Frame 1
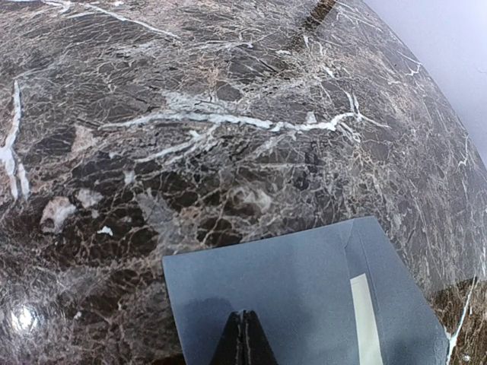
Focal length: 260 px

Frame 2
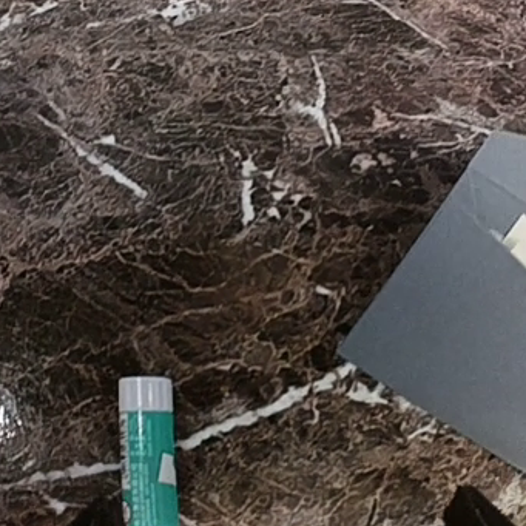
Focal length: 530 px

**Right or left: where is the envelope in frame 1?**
right

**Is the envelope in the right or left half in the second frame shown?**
right

